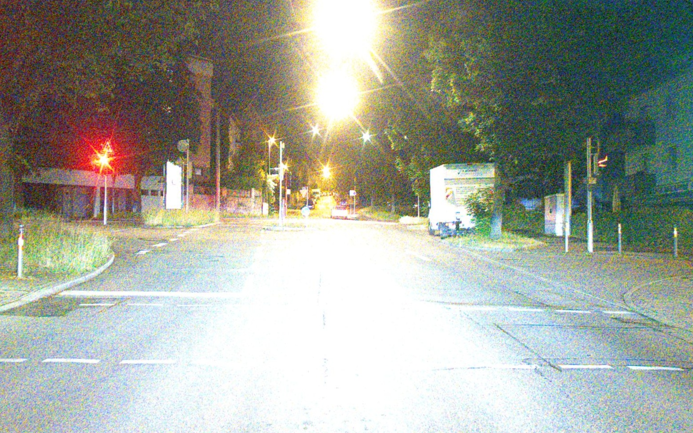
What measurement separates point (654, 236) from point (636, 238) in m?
0.64

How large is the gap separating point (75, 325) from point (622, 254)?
680 inches

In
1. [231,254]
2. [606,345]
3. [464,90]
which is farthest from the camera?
[464,90]

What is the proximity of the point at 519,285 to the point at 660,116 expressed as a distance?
3245cm

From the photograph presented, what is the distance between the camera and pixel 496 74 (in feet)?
86.4

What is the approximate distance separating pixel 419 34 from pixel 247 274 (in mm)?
29414

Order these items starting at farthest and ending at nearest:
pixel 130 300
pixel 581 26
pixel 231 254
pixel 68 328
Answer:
pixel 581 26 → pixel 231 254 → pixel 130 300 → pixel 68 328

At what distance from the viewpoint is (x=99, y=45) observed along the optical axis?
2185cm

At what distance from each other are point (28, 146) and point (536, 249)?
2930 cm

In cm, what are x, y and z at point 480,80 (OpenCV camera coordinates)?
(476, -462, 2735)

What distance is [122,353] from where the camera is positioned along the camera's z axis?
785 centimetres

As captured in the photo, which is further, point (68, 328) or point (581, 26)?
point (581, 26)

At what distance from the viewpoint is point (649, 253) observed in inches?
891

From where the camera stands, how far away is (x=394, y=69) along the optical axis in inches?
1722

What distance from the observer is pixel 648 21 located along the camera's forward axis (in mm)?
27380

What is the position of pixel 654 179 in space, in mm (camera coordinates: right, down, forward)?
(17503, -2028, 43803)

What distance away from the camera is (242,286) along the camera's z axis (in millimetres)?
14004

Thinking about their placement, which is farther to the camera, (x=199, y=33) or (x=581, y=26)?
(x=581, y=26)

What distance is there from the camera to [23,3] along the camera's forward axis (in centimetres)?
1424

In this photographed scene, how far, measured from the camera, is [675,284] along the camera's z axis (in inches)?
558

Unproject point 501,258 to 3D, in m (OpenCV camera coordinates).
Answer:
(4.42, 1.13, 21.98)

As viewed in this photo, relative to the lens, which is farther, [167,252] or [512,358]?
[167,252]

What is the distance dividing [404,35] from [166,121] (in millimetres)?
16308
